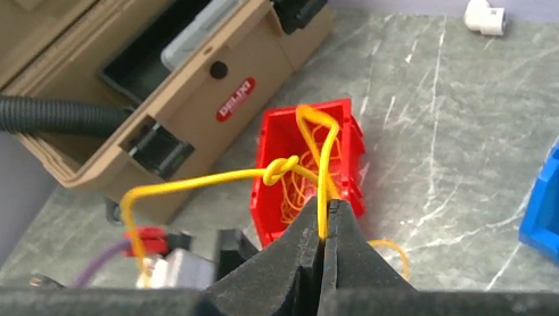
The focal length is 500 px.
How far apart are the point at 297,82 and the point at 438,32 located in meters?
0.229

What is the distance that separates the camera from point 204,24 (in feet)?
2.296

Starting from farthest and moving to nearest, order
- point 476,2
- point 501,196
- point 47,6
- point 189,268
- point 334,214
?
point 47,6 → point 476,2 → point 501,196 → point 189,268 → point 334,214

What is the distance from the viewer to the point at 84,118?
2.237ft

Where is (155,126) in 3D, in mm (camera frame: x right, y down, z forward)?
(-144, -37, 609)

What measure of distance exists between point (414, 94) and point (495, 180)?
0.569ft

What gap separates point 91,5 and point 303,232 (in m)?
0.743

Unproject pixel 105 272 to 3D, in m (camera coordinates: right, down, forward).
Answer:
(-0.240, 0.160, 0.731)

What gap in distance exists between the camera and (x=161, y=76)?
77.2 cm

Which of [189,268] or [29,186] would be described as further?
[29,186]

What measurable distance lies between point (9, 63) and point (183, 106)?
0.279 m

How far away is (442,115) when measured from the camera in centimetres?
63.9

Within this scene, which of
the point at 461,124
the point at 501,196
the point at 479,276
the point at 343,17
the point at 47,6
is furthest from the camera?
the point at 343,17

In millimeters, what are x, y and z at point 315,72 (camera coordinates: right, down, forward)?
(59, -135, 771)

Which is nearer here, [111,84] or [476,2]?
[476,2]

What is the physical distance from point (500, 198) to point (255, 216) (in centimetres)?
28.9

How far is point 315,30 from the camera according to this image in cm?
75.9

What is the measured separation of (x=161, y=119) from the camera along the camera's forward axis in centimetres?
60.2

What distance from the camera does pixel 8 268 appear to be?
81.2 centimetres

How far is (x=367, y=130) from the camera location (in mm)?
676

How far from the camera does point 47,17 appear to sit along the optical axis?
74.5 cm

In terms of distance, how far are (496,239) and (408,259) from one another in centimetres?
10.3

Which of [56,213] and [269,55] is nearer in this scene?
[269,55]
